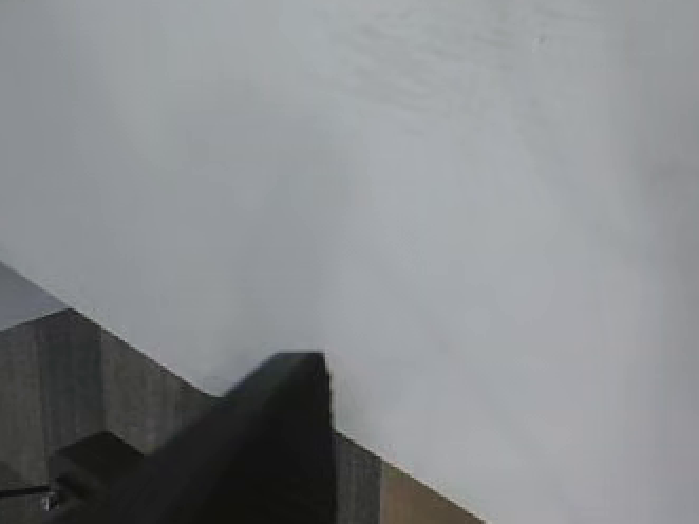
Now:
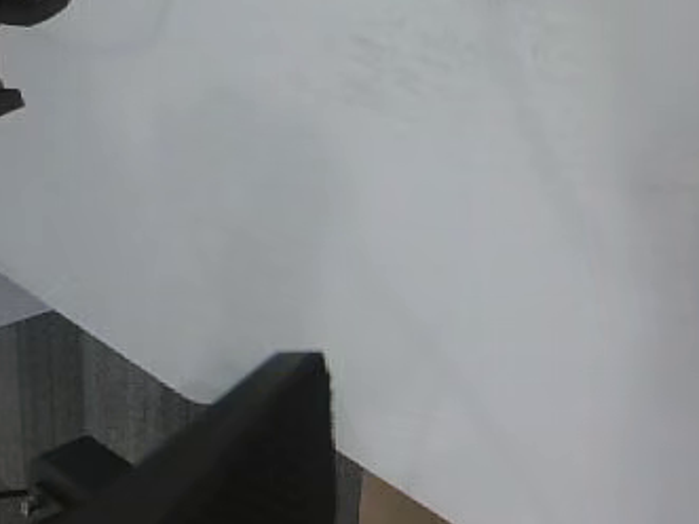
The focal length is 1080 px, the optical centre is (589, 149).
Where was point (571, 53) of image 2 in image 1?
[577, 41]
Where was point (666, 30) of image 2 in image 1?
[672, 15]
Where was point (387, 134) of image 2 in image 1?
[396, 125]
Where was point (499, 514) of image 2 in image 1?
[515, 501]
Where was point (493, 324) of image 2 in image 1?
[505, 312]
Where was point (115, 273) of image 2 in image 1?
[129, 269]
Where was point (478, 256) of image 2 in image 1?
[488, 245]
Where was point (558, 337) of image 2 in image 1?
[570, 324]
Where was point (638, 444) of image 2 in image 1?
[652, 430]
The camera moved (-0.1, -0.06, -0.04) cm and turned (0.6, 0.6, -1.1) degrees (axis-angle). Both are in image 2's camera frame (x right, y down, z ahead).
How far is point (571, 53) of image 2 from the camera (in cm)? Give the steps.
Match in image 1: (577, 41)
Lens distortion: small
Corrected for the turn = (577, 41) rotated by (-0.6, -0.6, 1.1) degrees = (568, 52)
Shift in x = 568 − 571 = -3 px, too small to triangulate
Estimated depth ≈ 35.2 cm
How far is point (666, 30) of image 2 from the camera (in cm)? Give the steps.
Match in image 1: (672, 15)
Lens distortion: small
Corrected for the turn = (672, 15) rotated by (-0.6, -0.6, 1.1) degrees = (663, 28)
Shift in x = 663 − 666 = -3 px, too small to triangulate
Estimated depth ≈ 33.1 cm
